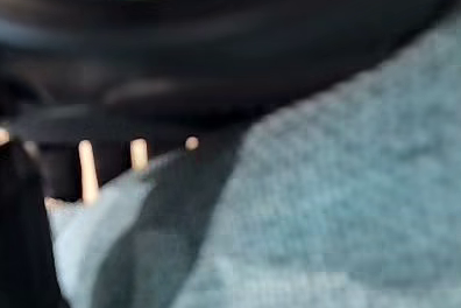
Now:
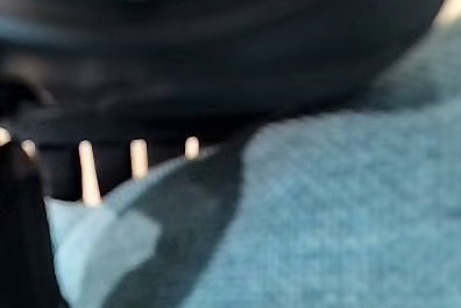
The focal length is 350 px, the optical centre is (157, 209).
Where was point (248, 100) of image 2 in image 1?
on the gripper
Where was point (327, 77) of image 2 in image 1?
on the gripper
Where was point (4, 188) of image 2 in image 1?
on the gripper
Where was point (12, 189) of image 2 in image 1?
on the gripper
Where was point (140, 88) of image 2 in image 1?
on the gripper
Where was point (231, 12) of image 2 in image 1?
on the gripper
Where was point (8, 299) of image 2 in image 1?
on the gripper
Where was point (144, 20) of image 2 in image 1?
on the gripper
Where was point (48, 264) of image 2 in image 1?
on the gripper
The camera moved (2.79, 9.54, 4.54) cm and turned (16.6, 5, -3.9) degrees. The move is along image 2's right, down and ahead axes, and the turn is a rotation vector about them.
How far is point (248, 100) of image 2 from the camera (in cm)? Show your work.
Match in image 1: it moves with the camera, so can't triangulate
Depth ~ 6.6 cm
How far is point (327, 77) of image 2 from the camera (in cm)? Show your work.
Match in image 1: it moves with the camera, so can't triangulate
Depth ~ 6.1 cm
